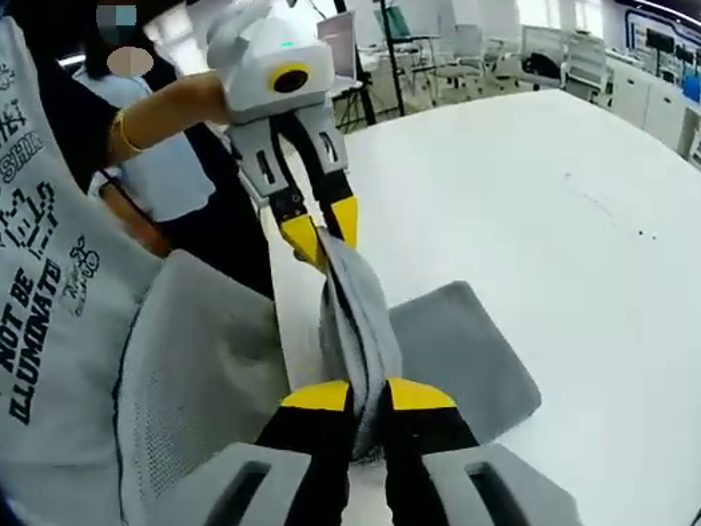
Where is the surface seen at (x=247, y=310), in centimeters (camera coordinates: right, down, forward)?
(-13.7, 6.4, 35.7)

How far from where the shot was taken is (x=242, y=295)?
364 millimetres

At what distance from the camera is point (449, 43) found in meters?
2.604

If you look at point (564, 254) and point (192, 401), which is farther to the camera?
point (564, 254)

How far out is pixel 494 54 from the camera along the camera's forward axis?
2.572 metres

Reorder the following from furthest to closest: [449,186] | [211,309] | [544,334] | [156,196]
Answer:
[156,196] → [449,186] → [211,309] → [544,334]

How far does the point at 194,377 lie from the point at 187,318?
0.067 meters

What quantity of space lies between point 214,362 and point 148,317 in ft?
0.296

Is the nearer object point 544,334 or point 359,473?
point 359,473

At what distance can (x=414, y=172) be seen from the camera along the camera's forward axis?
21.36 inches

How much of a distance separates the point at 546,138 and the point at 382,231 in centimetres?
52.1

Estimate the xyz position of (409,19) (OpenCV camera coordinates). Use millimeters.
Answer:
(905, -3922, 3210)

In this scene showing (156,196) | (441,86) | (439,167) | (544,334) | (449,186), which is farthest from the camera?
(441,86)

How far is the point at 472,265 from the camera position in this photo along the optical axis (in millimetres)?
361

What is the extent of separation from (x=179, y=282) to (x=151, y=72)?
0.669 meters

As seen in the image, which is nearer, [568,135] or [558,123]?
[568,135]

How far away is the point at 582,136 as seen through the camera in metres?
0.510

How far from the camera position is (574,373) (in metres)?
0.221

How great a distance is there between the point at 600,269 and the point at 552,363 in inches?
6.89

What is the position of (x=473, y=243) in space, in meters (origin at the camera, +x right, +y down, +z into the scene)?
(0.179, -0.028, 0.385)

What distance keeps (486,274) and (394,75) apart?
1.919 meters

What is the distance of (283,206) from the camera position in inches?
7.87

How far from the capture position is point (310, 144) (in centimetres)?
21.2
